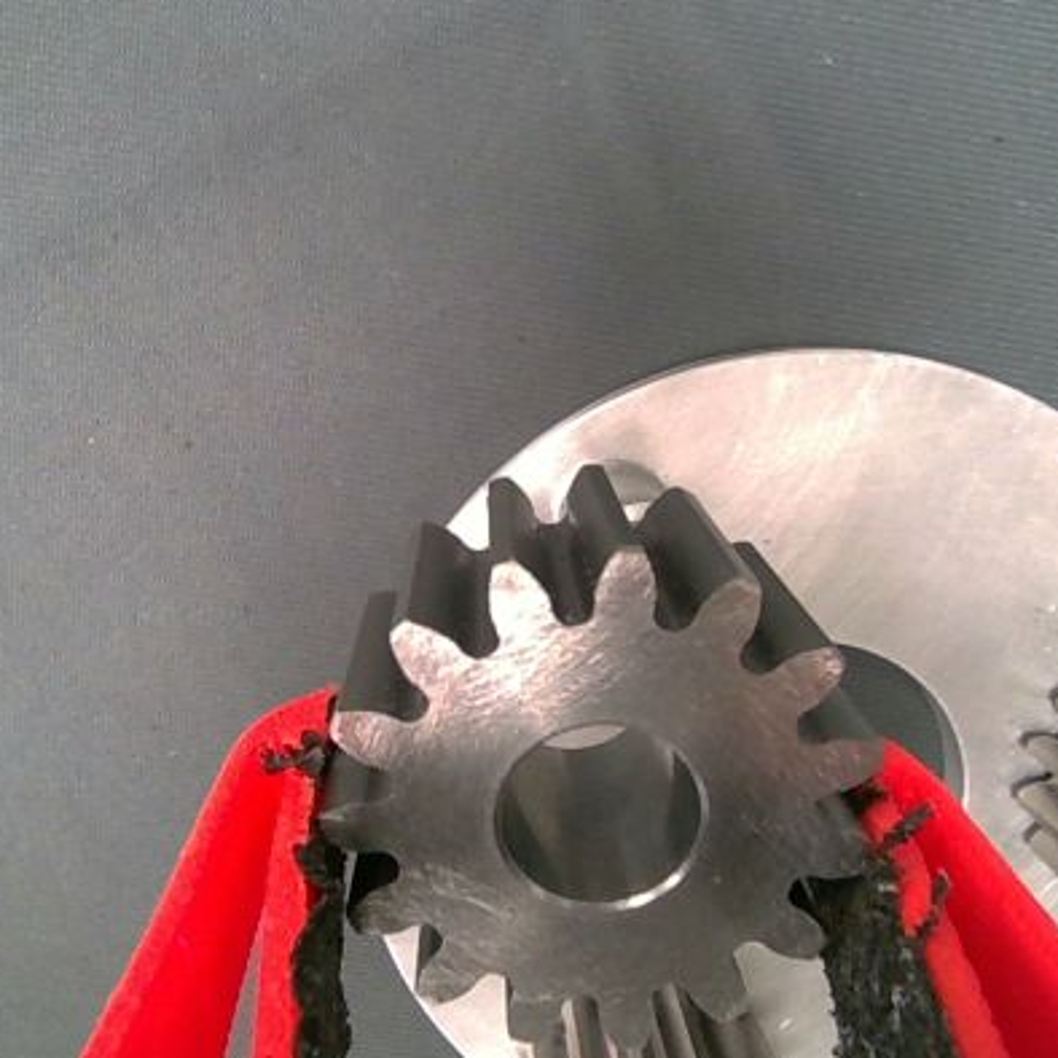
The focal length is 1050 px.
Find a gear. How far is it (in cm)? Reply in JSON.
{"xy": [575, 790], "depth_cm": 8.8}
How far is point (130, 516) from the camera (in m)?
0.159
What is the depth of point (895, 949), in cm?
7.2
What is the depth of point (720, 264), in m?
0.153
